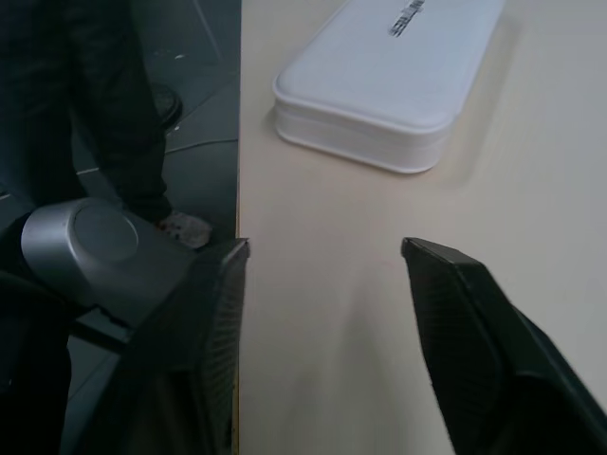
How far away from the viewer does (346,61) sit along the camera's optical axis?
186 mm

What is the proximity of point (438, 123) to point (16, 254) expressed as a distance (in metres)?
0.315

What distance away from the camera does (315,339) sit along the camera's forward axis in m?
0.130

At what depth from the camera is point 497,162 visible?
0.601ft

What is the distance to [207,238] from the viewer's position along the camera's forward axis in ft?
3.009

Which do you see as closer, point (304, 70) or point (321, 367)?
point (321, 367)

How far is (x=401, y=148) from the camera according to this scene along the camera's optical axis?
16.8cm

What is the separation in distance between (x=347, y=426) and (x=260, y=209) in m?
0.100

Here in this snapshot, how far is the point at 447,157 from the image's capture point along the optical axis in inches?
7.39

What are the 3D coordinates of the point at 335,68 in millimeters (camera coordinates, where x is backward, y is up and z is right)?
(-182, 77, 18)

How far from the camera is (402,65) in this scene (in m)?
0.179

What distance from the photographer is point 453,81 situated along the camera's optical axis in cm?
17.0

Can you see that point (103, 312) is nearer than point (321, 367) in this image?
No

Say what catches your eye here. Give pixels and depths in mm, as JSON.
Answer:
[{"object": "box", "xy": [399, 66], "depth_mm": 179}]

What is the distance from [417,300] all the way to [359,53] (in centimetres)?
14.4

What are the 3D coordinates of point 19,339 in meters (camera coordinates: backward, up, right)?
(-0.231, -0.071, -0.174)

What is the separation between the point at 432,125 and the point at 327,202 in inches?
2.22
